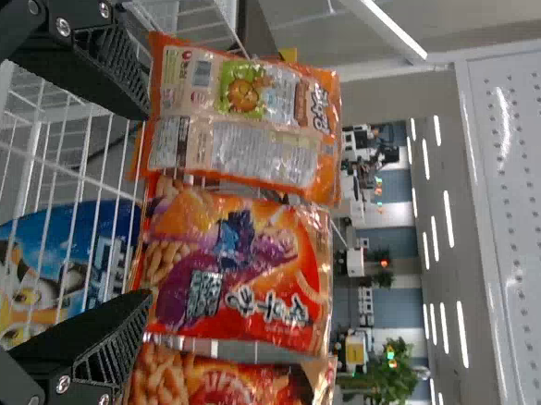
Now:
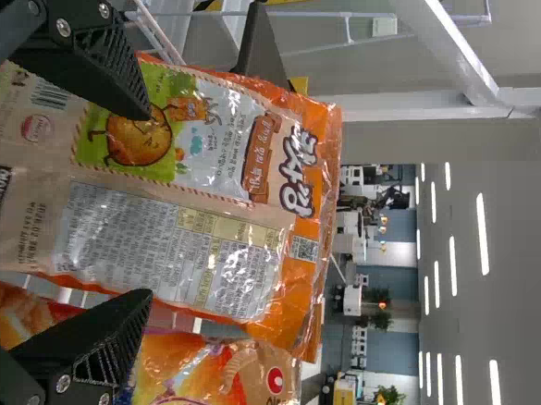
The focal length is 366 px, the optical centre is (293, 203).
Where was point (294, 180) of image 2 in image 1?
[319, 115]
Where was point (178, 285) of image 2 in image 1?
[269, 170]
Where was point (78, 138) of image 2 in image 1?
[216, 100]
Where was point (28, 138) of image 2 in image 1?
[194, 102]
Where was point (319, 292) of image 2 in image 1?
[337, 173]
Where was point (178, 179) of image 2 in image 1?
[264, 117]
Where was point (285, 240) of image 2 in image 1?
[318, 145]
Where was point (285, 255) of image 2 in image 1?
[319, 152]
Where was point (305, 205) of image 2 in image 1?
[326, 127]
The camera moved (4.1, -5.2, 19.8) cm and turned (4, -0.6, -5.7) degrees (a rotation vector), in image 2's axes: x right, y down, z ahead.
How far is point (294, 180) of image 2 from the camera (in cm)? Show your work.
Same point in image 1: (319, 115)
Lens distortion: small
Without the rotation = (319, 115) rotated by (-4, 0.6, 5.7) degrees = (330, 145)
Disparity in x = 330 - 294 = 36 px
Pixels from centre = 330 - 293 = 37 px
Depth = (focal length · move right - pixels from centre · move ahead) / disparity = (366 · 4.1 - 37 · 19.8) / 36 = (1500.6 - 732.6) / 36 = 768 / 36 = 21.3 cm
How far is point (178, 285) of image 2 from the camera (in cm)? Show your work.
Same point in image 1: (269, 170)
Lens distortion: small
Without the rotation = (269, 170) rotated by (-4, 0.6, 5.7) degrees = (275, 194)
Disparity in x = 275 - 178 = 97 px
Pixels from centre = 275 - 293 = -18 px
Depth = (focal length · move right - pixels from centre · move ahead) / disparity = (366 · 4.1 - (-18) · 19.8) / 97 = (1500.6 - (-356.4)) / 97 = 1857 / 97 = 19.1 cm
